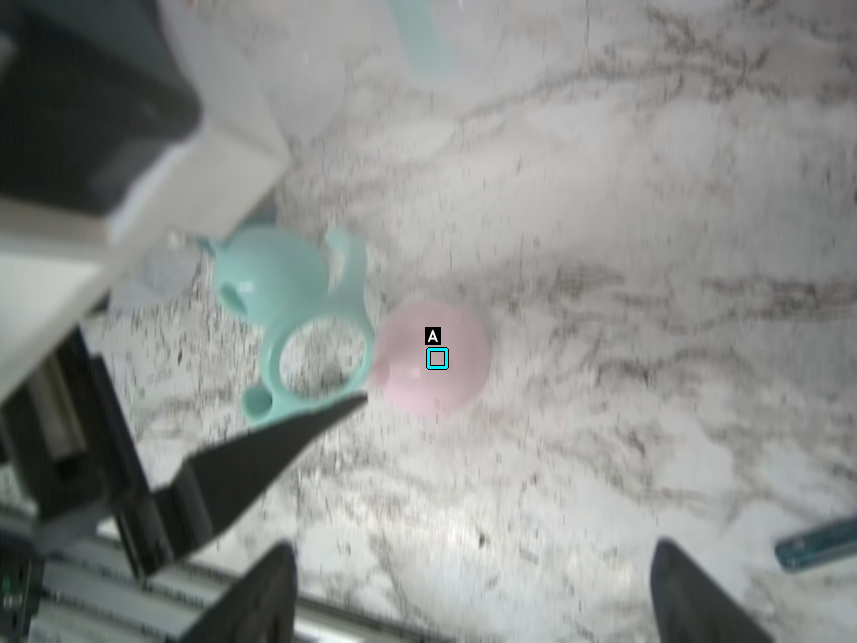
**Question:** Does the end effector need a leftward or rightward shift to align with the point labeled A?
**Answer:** left

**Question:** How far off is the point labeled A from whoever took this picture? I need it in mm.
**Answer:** 227 mm

